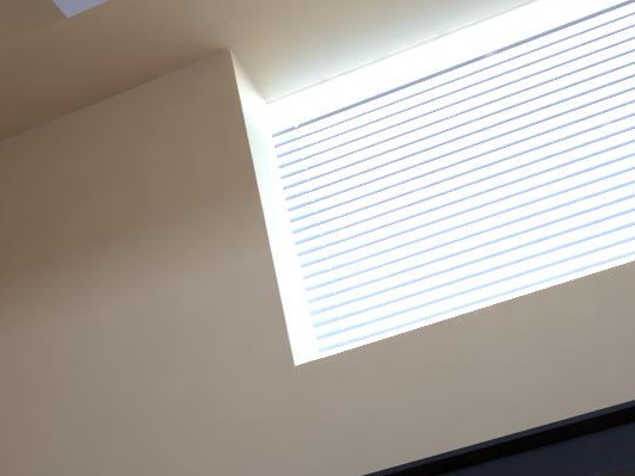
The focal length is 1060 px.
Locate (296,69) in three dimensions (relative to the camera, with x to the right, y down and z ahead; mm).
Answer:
(-104, -808, 5155)

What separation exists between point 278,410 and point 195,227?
952mm

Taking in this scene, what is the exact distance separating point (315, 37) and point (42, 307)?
1767 mm

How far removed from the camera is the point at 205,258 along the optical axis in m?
4.48

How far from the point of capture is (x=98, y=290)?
4590 millimetres

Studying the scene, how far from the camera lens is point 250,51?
4.97 meters

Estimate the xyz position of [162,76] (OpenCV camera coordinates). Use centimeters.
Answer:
(-73, -76, 499)

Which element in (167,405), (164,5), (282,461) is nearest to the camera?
(282,461)

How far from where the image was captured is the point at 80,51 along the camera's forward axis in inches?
186

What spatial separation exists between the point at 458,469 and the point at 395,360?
50 centimetres

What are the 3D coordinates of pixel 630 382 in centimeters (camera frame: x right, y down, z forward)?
(108, 50, 371)

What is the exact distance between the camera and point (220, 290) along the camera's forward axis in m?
4.39

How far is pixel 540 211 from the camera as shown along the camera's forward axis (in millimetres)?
4479

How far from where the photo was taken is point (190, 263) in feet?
14.8

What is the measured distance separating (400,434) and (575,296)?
31.9 inches

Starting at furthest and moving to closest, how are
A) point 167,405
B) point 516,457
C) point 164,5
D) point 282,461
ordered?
1. point 164,5
2. point 167,405
3. point 282,461
4. point 516,457

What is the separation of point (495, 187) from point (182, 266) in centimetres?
138

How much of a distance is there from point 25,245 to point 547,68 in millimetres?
2477

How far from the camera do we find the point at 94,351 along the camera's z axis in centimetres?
446

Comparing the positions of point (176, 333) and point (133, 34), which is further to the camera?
point (133, 34)

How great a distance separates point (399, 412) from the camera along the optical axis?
3.92m

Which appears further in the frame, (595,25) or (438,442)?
(595,25)
